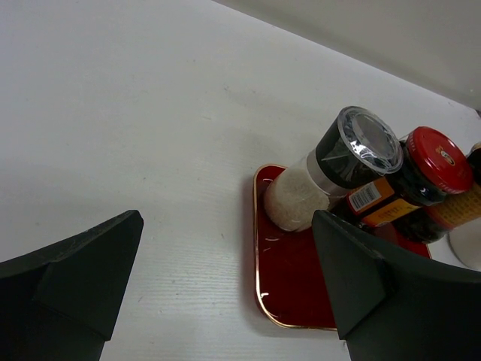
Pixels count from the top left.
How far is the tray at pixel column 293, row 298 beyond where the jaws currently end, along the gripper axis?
1.1 cm
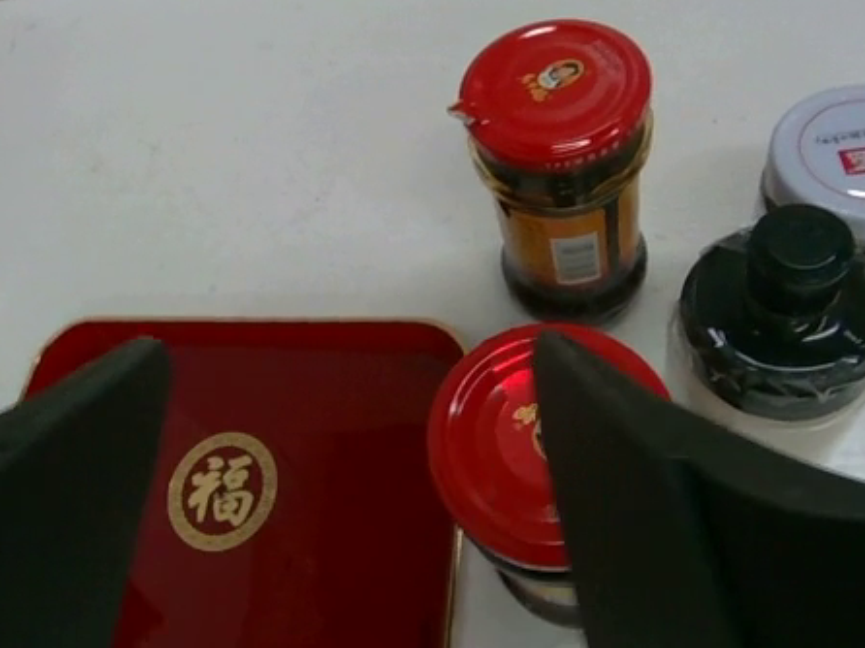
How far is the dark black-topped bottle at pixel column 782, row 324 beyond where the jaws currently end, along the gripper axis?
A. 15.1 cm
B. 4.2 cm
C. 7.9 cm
B
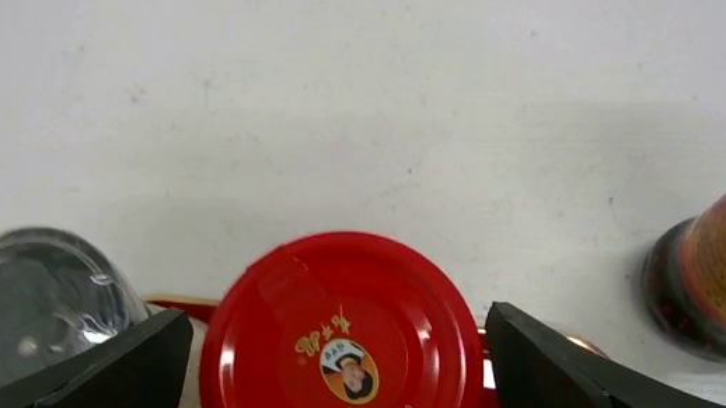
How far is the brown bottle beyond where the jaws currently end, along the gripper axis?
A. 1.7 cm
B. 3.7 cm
B
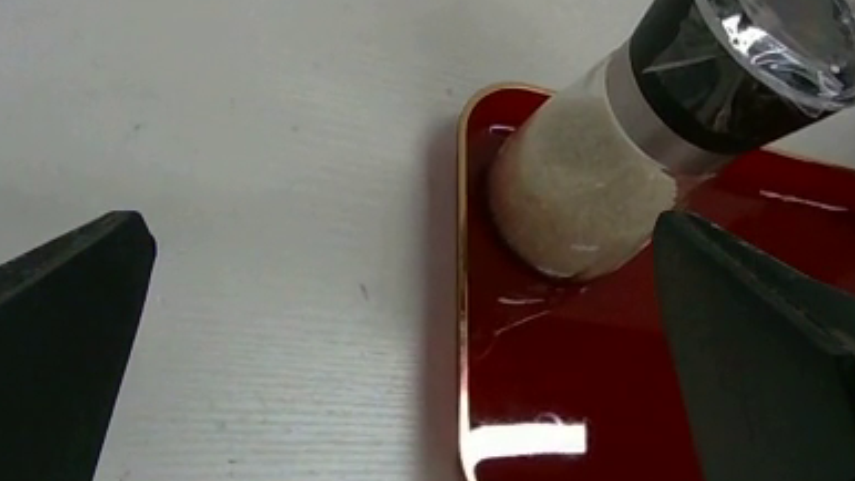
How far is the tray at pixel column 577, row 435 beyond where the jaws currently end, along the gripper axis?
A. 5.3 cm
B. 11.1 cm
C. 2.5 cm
C
